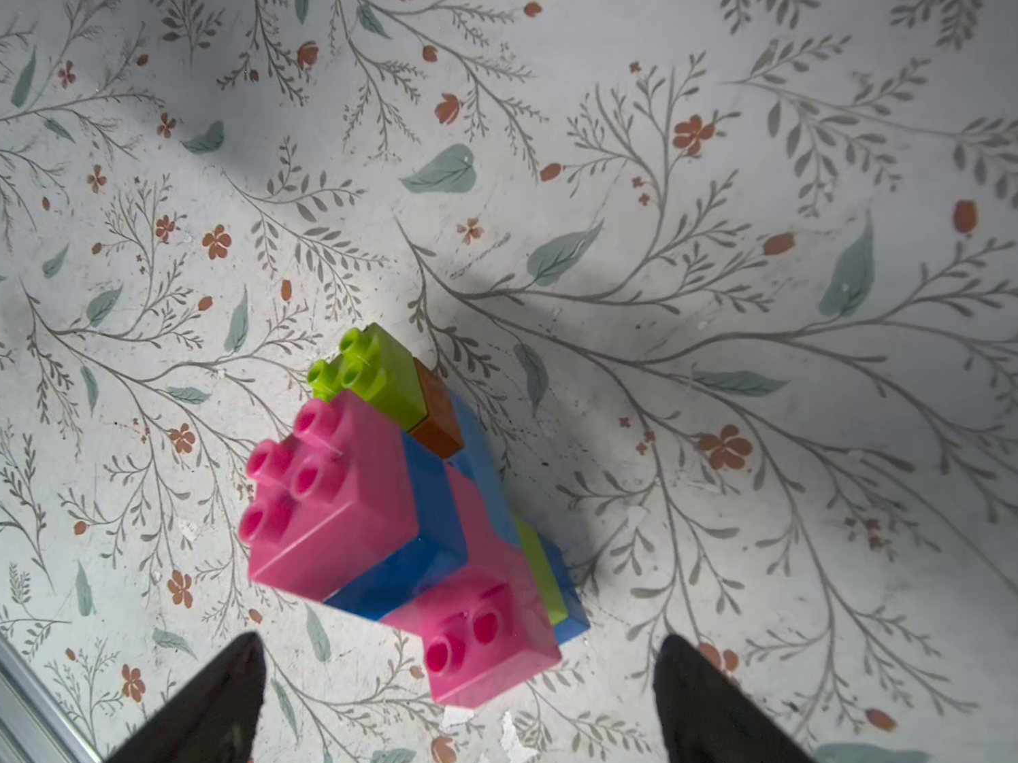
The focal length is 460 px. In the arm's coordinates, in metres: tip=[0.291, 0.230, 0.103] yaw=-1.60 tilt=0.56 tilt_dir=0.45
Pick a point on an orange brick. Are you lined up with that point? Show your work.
Orange brick: at (435, 431)
Spot straight below the gripper: (491, 614)
Offset right in the image ≈ -0.024 m
Offset up in the image ≈ 0.042 m
Image right, in the arm's axes = (cos(yaw), sin(yaw)) = (cos(-1.60), sin(-1.60)) = (-0.029, -1.000)
Image up, in the arm's axes = (-sin(yaw), cos(yaw)) = (1.000, -0.029)
Move = offset right · image right + offset up · image up = -0.024 · (-0.029, -1.000) + 0.042 · (1.000, -0.029) = (0.043, 0.023) m
Goal = tip + move = (0.291, 0.230) + (0.043, 0.023) = (0.334, 0.253) m
Length of the move = √(0.043² + 0.023²) = 0.049 m
Lined up (within 0.02 m)? 0.049 ≥ 0.02, so no
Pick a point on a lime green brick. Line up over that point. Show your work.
Lime green brick: at (371, 366)
Spot straight below the gripper: (491, 614)
Offset right in the image ≈ -0.041 m
Offset up in the image ≈ 0.061 m
Image right, in the arm's axes = (cos(yaw), sin(yaw)) = (cos(-1.60), sin(-1.60)) = (-0.029, -1.000)
Image up, in the arm's axes = (-sin(yaw), cos(yaw)) = (1.000, -0.029)
Move = offset right · image right + offset up · image up = -0.041 · (-0.029, -1.000) + 0.061 · (1.000, -0.029) = (0.062, 0.039) m
Goal = tip + move = (0.291, 0.230) + (0.062, 0.039) = (0.353, 0.269) m
Length of the move = √(0.062² + 0.039²) = 0.073 m
Lined up before moving (within 0.02 m)? 0.073 ≥ 0.02, so no
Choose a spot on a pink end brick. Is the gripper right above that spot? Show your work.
Pink end brick: at (330, 516)
Spot straight below the gripper: (491, 614)
Offset right in the image ≈ -0.024 m
Offset up in the image ≈ 0.028 m
Image right, in the arm's axes = (cos(yaw), sin(yaw)) = (cos(-1.60), sin(-1.60)) = (-0.029, -1.000)
Image up, in the arm's axes = (-sin(yaw), cos(yaw)) = (1.000, -0.029)
Move = offset right · image right + offset up · image up = -0.024 · (-0.029, -1.000) + 0.028 · (1.000, -0.029) = (0.029, 0.023) m
Goal = tip + move = (0.291, 0.230) + (0.029, 0.023) = (0.320, 0.253) m
Length of the move = √(0.029² + 0.023²) = 0.037 m
Lined up (within 0.02 m)? 0.037 ≥ 0.02, so no
